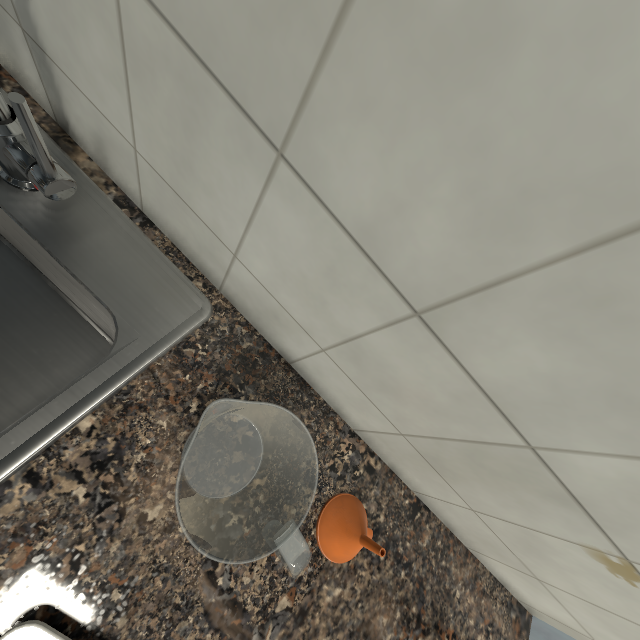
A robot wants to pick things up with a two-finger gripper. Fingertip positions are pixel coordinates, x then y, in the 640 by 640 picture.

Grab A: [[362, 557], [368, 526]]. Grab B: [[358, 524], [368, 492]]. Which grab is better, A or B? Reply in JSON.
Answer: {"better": "A", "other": "finger_hits_object"}

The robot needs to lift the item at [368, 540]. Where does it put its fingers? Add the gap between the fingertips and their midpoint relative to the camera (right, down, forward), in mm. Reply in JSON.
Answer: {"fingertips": [[358, 555], [368, 526]], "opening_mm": 32, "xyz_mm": [54, 274, 351]}

